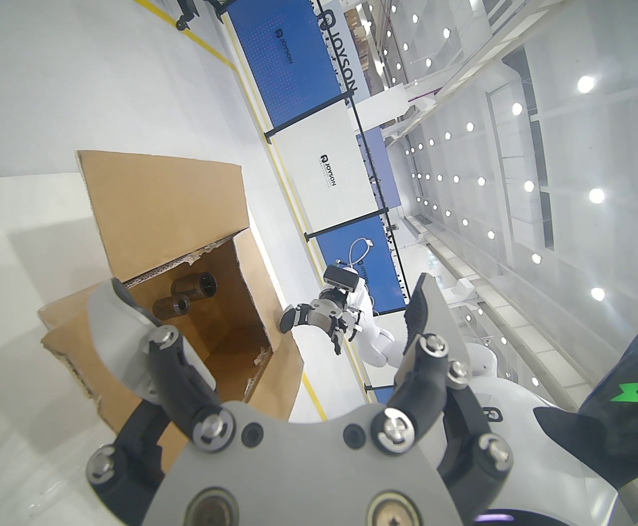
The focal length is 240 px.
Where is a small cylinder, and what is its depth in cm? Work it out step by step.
Position in the image: (200, 285)
Edge pixels: (171, 292), (215, 282)
Apparent size = sqrt((215 - 171)**2 + (292 - 282)**2) = 45 px
Physical size ~ 8.3 cm
Depth = focal length * physical size / apparent size = 240 * 8.3 / 45 = 44.3 cm
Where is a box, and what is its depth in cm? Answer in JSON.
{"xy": [169, 218], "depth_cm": 27.7}
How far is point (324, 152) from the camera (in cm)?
283.7
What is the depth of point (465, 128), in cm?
576.8
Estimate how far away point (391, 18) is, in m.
5.570
